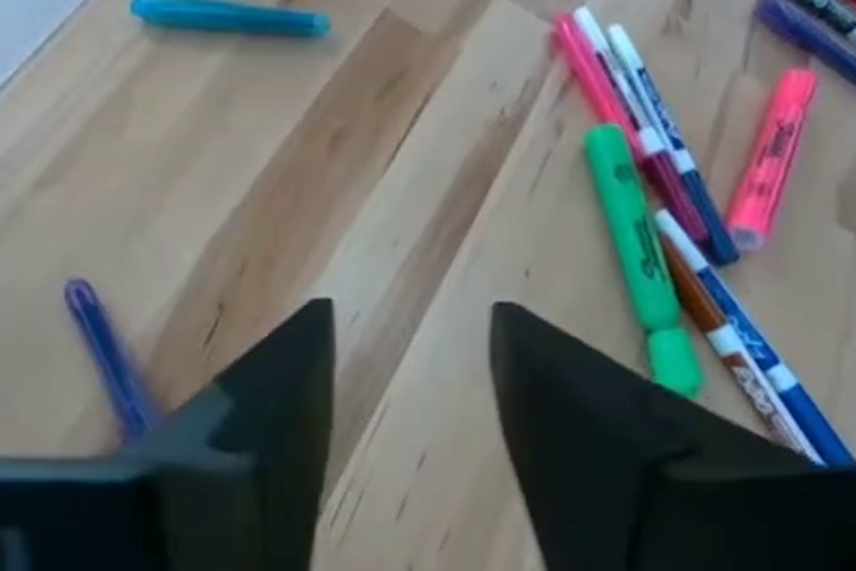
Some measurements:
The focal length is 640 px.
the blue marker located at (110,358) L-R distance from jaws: 9.8 cm left
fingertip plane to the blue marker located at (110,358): 9.2 cm
